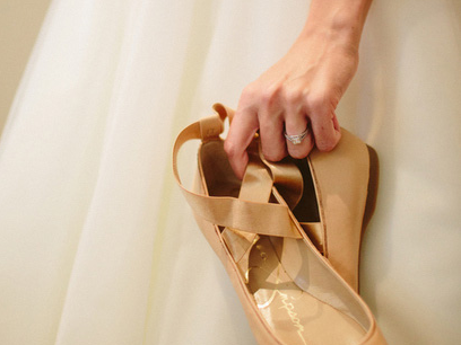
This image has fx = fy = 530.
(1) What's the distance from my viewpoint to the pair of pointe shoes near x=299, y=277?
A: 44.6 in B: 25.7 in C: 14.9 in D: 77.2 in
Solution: C
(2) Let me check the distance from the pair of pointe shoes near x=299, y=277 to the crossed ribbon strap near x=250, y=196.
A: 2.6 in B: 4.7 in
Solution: A
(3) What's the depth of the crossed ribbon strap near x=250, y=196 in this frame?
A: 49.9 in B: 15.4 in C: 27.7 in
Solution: B
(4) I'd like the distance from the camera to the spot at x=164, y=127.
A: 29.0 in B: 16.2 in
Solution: B
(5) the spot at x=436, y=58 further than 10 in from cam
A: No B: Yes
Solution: B
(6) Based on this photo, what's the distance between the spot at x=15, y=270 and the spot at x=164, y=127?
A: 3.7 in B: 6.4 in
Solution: B
